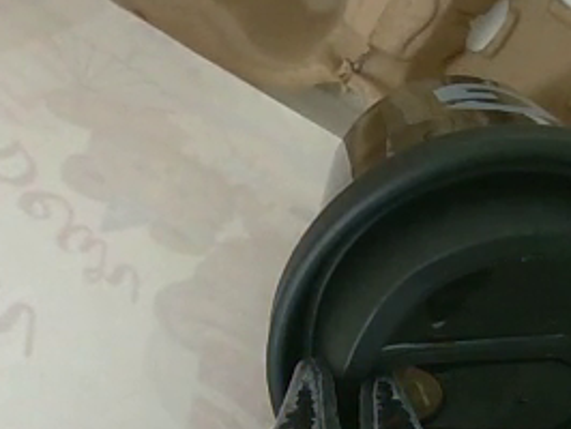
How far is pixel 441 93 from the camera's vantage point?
186 mm

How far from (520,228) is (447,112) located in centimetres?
4.5

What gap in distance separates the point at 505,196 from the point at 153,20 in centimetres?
18.3

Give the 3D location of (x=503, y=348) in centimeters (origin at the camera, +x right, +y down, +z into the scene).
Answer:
(3.6, 2.2, 13.5)

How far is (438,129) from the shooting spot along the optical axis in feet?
0.515

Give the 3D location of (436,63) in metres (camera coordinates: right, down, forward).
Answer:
(0.051, -0.050, 0.279)

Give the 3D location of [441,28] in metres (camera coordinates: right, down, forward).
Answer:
(0.051, -0.060, 0.273)

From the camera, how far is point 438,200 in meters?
0.134

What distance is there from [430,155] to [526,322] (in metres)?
0.032

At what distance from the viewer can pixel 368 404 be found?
0.118 metres

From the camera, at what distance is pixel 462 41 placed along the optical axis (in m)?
0.277

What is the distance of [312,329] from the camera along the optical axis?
14.4 cm

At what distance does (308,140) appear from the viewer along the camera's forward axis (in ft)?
0.845

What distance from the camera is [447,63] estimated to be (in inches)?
10.95

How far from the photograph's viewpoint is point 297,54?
28.3cm

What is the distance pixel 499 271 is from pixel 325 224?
0.096ft
